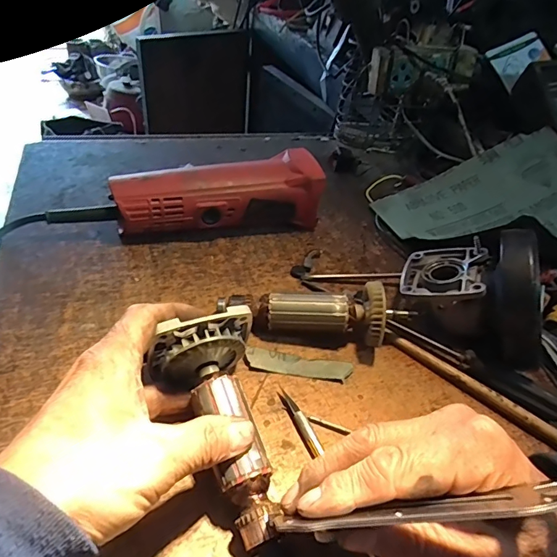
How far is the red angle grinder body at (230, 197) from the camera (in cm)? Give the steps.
Edge pixels: (110, 193), (325, 185)
Real size ~ 21.0 cm
Size in pixels = sqrt((325 - 110)**2 + (193 - 185)**2) = 215 px
Focal length ~ 440 px
Distance = focal length * real size / size in pixels = 440 * 21.0 / 215 = 43.0 cm
